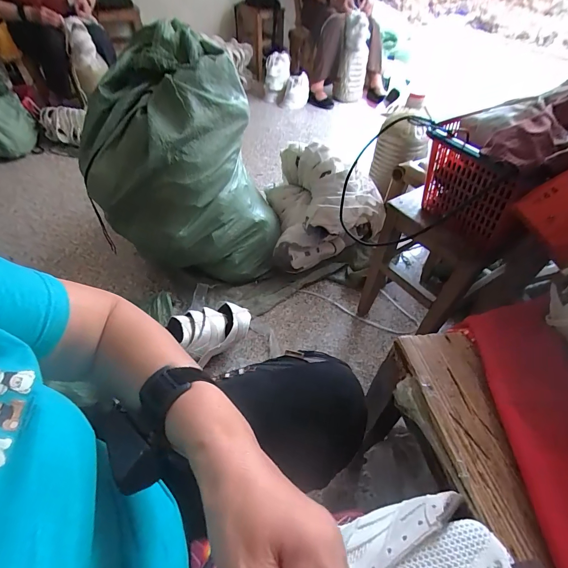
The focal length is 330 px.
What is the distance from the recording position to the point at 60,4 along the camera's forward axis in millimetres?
1650

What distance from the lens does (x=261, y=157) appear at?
69.77 inches

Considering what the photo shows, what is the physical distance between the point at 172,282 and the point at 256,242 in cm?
36.0

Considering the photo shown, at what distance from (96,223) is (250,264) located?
69.8 cm

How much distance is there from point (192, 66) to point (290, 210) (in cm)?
48.8

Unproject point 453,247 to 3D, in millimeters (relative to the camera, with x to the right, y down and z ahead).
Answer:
(320, -69, 630)

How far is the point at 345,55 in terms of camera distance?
2.062 m

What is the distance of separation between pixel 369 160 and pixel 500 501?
4.339 ft

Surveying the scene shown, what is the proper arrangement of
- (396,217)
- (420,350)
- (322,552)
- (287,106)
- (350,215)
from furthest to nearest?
(287,106) → (350,215) → (396,217) → (420,350) → (322,552)

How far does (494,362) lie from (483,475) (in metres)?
0.126

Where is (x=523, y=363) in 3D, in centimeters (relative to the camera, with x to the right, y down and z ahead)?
(27.9, 9.2, 38.9)

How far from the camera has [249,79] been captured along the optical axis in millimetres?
2401

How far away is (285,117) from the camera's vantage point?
89.54 inches

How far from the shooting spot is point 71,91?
1.741 meters

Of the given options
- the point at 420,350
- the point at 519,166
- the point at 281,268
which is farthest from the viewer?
the point at 281,268

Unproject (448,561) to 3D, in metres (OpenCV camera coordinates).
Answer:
(0.120, 0.203, 0.244)

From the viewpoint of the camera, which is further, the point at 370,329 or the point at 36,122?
the point at 36,122

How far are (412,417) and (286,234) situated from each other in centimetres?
78.6

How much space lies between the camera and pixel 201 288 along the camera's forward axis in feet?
3.466

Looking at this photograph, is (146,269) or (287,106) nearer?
(146,269)

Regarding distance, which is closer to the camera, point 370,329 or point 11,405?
point 11,405

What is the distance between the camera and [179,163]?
2.635 feet

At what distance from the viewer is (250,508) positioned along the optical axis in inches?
7.46
